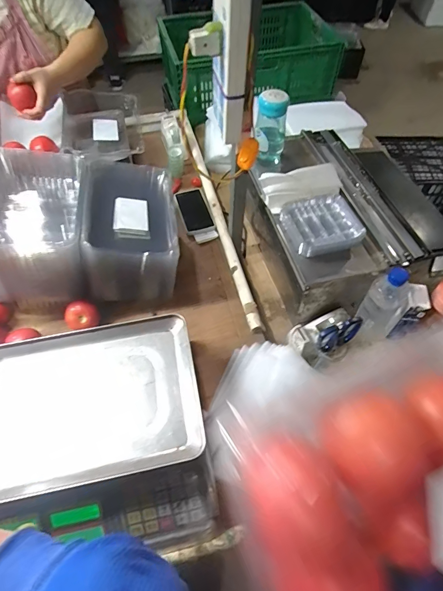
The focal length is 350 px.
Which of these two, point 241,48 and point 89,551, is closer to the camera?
point 89,551

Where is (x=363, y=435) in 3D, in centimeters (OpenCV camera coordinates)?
(8.6, 8.5, 21.5)

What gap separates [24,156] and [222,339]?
564 millimetres

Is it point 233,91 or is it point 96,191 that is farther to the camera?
point 96,191

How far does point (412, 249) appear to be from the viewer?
717 millimetres

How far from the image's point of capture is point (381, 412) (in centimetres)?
21.8

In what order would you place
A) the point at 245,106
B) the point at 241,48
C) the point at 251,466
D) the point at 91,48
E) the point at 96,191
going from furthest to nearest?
the point at 91,48, the point at 96,191, the point at 245,106, the point at 241,48, the point at 251,466

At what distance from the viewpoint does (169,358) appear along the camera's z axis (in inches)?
22.77

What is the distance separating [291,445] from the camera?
0.222m

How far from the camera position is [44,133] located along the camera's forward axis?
37.28 inches

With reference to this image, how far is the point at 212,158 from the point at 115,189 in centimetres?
43.4

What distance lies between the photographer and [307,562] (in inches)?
7.94

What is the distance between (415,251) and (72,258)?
0.672m

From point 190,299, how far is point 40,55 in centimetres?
84.0

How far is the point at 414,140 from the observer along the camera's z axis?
155.8 centimetres

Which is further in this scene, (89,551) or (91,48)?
(91,48)

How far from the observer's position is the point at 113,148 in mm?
909

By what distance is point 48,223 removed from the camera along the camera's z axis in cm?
73.6

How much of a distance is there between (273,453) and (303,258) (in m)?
0.525

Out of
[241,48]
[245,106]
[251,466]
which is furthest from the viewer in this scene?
[245,106]

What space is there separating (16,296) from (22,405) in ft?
0.879

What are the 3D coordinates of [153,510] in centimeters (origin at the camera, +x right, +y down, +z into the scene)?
(-9.8, 30.7, 50.4)

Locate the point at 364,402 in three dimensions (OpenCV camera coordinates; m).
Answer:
(0.090, 0.067, 0.221)
